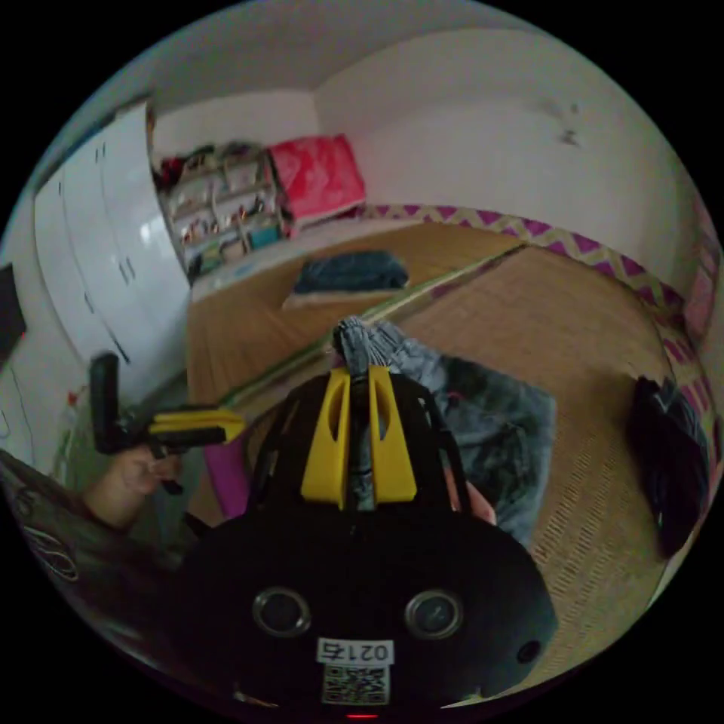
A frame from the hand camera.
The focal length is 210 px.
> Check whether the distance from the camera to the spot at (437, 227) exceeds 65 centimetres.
Yes.
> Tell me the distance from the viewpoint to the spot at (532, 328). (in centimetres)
About 44.4 centimetres.
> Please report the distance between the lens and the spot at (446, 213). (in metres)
About 1.460 metres.
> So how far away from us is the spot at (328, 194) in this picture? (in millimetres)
About 1786 millimetres.
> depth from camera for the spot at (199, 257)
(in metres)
About 1.664 metres.
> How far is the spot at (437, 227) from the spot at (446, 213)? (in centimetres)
About 30.5 centimetres.
